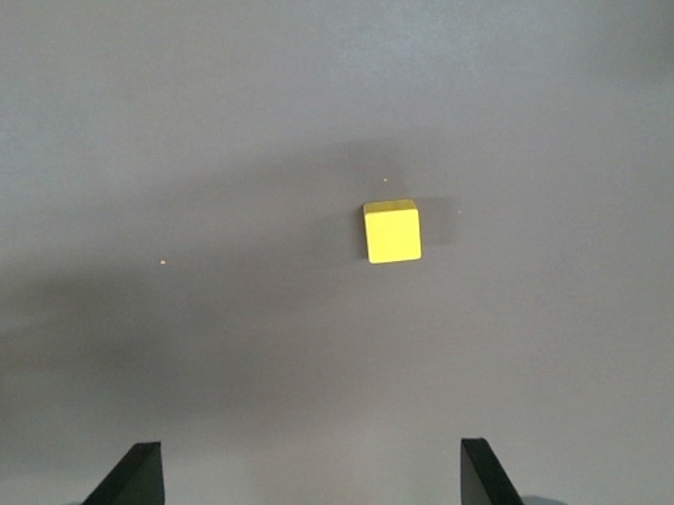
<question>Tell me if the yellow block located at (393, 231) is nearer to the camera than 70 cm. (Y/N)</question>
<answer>Y</answer>
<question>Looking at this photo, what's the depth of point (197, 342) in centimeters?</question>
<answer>Approx. 56.1 cm</answer>
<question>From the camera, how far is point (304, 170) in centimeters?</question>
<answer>Approx. 50.2 cm</answer>
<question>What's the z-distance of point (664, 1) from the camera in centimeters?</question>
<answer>Approx. 44.7 cm</answer>
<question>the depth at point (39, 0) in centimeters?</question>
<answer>Approx. 46.2 cm</answer>
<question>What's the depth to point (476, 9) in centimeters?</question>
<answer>Approx. 45.4 cm</answer>
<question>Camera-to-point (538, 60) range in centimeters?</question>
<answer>Approx. 46.5 cm</answer>
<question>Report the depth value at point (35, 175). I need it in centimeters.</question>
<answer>Approx. 50.9 cm</answer>
